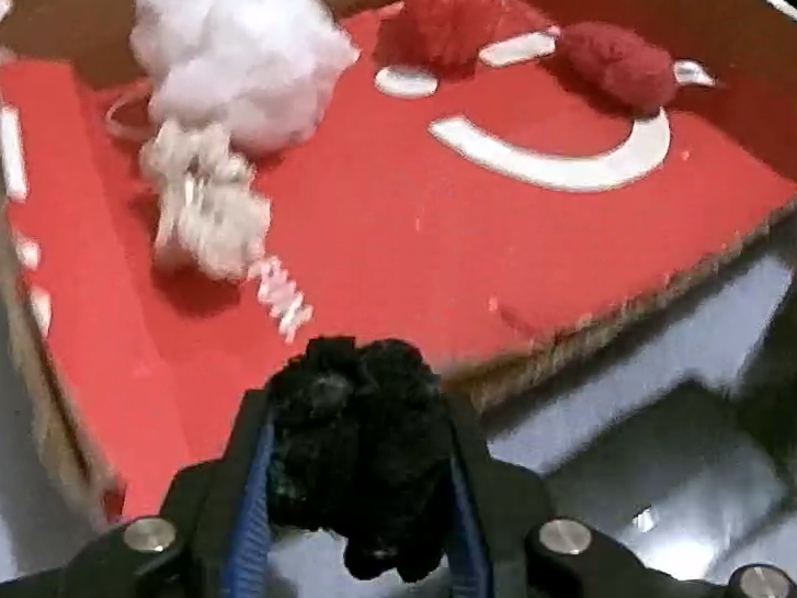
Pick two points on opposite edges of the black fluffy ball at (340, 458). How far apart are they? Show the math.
True size ≈ 2.8 cm
Endpoints: (272, 457), (450, 461)
Size in the image = √((450 - 272)² + (461 - 457)²) = 178 px
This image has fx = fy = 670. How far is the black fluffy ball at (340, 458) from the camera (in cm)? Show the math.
Depth = focal length · true size / size in the image = 670 · 2.8 / 178 = 10.5 cm
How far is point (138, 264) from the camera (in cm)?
24.1
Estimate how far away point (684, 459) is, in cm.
13.2
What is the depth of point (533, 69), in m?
0.360
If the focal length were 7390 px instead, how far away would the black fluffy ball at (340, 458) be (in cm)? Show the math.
Depth = focal length · true size / size in the image = 7390 · 2.8 / 178 = 116.2 cm
